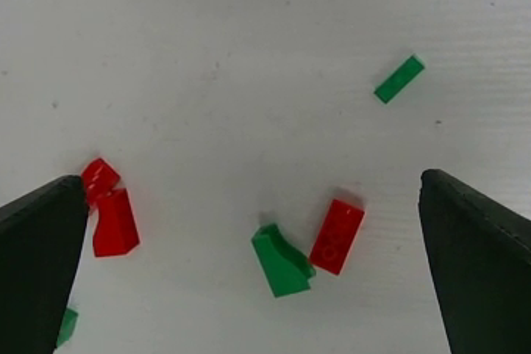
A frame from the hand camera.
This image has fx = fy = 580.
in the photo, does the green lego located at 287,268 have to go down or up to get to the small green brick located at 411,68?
up
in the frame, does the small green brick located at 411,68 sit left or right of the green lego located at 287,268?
right
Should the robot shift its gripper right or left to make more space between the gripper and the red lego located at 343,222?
left
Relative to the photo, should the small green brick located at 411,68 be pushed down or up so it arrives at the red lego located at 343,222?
down
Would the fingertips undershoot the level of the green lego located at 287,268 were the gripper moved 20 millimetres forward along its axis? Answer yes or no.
yes
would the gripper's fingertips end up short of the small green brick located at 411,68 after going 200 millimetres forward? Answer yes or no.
no
